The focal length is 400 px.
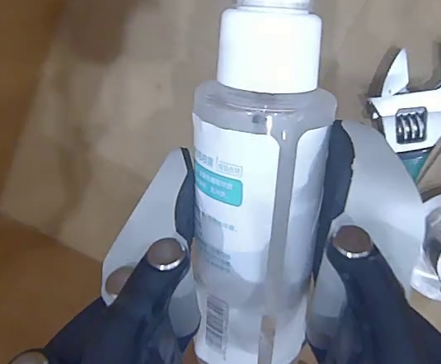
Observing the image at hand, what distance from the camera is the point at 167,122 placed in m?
0.179

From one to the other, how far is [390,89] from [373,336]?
0.113 m

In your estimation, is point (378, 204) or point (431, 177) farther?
point (431, 177)

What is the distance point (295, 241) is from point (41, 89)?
0.138 metres

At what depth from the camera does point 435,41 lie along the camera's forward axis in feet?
0.486

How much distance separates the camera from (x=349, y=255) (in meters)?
0.082

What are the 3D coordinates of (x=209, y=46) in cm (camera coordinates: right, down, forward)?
(-0.6, -5.8, 16.5)

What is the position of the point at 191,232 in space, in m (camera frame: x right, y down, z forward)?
(-0.009, 0.014, 0.115)

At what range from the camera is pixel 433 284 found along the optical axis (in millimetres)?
173

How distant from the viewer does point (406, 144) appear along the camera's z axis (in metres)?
0.156

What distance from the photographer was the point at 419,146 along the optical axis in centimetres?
15.6

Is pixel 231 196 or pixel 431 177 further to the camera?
pixel 431 177

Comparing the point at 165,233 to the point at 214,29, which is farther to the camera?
the point at 214,29

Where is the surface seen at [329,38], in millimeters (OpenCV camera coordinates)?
(44, -60, 156)

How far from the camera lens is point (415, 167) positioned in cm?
16.1

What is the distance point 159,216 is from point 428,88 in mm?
122

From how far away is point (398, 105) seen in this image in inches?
5.94

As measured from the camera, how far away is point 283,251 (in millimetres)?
110

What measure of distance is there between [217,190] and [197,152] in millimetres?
12

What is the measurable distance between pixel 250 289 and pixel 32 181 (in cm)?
13.5

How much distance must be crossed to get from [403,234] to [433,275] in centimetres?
9.8
